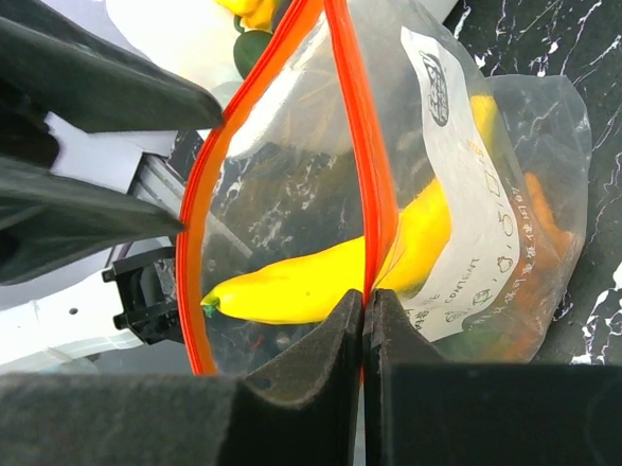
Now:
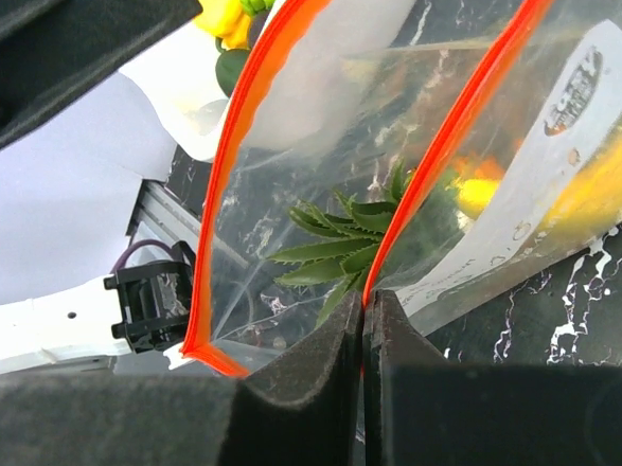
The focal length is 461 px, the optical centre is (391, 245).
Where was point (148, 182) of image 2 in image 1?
[149, 156]
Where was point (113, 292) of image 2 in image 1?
[113, 284]
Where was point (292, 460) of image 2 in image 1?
on the gripper
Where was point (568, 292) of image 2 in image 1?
[589, 324]
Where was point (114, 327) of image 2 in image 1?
[116, 318]
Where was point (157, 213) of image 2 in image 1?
[155, 188]
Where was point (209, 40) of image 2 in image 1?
[227, 19]
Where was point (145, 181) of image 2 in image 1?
[145, 154]
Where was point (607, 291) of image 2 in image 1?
out of view
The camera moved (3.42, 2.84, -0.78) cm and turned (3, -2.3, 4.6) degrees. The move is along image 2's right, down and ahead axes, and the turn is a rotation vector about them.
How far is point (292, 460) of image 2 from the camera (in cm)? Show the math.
Same point in image 1: it moves with the camera, so can't triangulate
Depth by eye ≈ 5.4 cm
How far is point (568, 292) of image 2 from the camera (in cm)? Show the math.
Same point in image 1: (589, 324)
Lens distortion: small
With the camera's turn undone = (589, 324) rotated by (-3, 2.3, -4.6) degrees = (620, 333)
Parallax in x = 620 - 568 = 52 px
Pixels from centre = 620 - 391 = 229 px
Depth = (focal length * move right - pixels from centre * move ahead) / parallax = (461 * 3.42 - 229 * (-0.78)) / 52 = (1576.62 - (-178.62)) / 52 = 1755.24 / 52 = 33.8 cm
